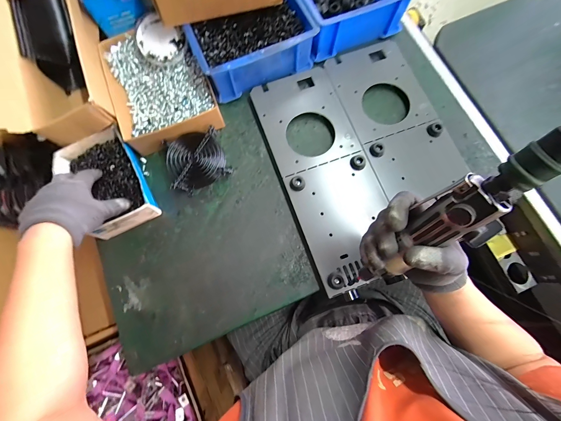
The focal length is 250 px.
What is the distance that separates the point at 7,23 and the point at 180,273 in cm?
49.8

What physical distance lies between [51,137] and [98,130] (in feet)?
0.214

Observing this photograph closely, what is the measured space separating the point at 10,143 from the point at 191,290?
24.78 inches

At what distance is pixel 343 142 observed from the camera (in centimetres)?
43.8

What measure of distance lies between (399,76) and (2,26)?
0.671 m

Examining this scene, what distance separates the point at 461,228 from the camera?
0.681 ft

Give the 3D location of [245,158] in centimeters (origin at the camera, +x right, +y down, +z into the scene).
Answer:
(-6.2, -9.2, 44.9)

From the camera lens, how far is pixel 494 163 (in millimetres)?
429

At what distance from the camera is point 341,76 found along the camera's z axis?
1.522 ft

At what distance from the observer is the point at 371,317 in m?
0.452

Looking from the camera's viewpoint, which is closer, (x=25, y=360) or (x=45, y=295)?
(x=25, y=360)

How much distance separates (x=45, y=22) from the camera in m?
0.439

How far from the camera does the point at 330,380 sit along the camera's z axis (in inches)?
10.16

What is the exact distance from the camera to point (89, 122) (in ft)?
1.284

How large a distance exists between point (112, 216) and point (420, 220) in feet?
1.320

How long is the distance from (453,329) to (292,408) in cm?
22.5

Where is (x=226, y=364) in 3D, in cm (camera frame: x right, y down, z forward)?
(-14.6, 41.4, 67.4)

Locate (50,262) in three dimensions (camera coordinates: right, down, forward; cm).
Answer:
(-25.7, 5.8, 28.1)

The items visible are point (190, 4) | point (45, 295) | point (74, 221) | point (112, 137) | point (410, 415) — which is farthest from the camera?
point (112, 137)

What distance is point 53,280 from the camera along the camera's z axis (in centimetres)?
27.6

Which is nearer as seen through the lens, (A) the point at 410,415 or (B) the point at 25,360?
(A) the point at 410,415

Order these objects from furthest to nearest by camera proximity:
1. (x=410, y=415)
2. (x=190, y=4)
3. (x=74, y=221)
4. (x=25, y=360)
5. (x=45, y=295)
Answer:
1. (x=190, y=4)
2. (x=74, y=221)
3. (x=45, y=295)
4. (x=25, y=360)
5. (x=410, y=415)

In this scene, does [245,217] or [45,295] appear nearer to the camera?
[45,295]
